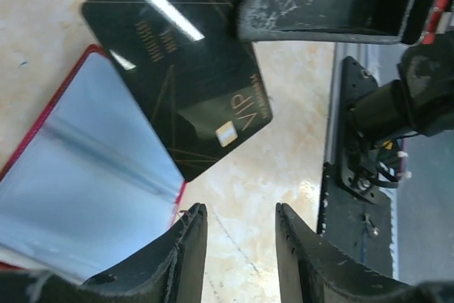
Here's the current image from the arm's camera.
Please say distance from gripper finger tip until the black card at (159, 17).
Options: 17 cm | 8 cm

8 cm

